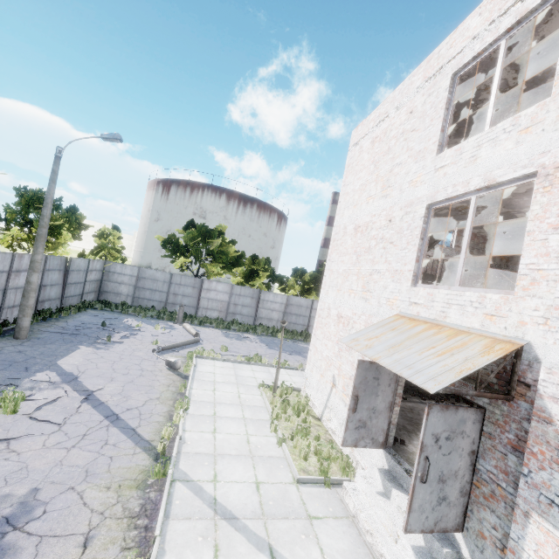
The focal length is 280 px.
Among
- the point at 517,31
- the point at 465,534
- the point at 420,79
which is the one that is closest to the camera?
the point at 465,534

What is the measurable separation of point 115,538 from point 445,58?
13247 mm

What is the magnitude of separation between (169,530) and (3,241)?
80.3 ft

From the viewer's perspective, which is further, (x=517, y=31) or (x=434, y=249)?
(x=434, y=249)

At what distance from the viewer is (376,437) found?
7.04 meters

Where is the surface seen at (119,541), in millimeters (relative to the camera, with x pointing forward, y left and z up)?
(4754, 2726, -4449)

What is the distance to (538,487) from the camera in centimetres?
381

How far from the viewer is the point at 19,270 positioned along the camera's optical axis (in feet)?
47.0

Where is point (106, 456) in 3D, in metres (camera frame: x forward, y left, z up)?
(6.63, 4.09, -4.20)

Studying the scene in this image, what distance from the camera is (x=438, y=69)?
26.1 ft

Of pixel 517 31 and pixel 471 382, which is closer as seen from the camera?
pixel 471 382

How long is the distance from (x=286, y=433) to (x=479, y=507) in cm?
568

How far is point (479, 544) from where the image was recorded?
455cm

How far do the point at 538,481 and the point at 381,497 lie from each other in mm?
3419

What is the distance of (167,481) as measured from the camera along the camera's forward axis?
19.8ft

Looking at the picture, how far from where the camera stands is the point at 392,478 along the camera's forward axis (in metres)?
6.49

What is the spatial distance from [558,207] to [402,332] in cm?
340

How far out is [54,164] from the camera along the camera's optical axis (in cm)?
1282

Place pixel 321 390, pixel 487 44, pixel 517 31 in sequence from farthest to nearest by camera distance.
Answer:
pixel 321 390
pixel 487 44
pixel 517 31

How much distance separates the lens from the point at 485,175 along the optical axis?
5793 mm

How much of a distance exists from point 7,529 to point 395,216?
35.4 feet

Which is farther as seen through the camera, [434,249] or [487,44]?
[434,249]

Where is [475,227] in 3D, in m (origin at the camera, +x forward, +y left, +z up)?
(9.29, -6.52, 1.73)
